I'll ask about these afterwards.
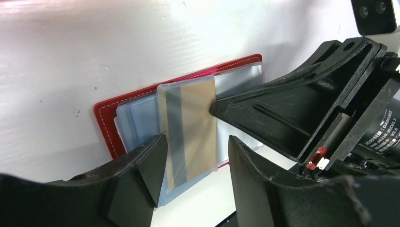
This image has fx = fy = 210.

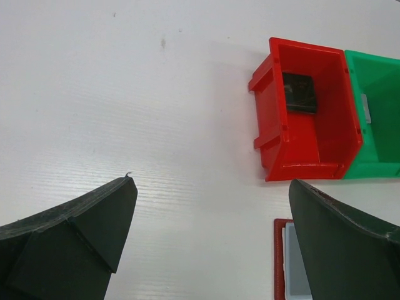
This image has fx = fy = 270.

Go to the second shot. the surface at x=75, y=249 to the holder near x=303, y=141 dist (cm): 37.0
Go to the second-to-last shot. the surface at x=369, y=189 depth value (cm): 3.2
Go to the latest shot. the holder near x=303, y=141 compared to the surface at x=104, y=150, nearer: surface at x=104, y=150
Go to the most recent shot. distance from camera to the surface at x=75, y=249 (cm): 9.2
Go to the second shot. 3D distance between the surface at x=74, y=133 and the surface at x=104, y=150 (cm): 3.9
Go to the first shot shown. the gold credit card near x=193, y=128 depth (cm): 17.6
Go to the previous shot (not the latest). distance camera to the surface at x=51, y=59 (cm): 10.8
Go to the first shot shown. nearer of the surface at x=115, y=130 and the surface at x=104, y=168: surface at x=104, y=168
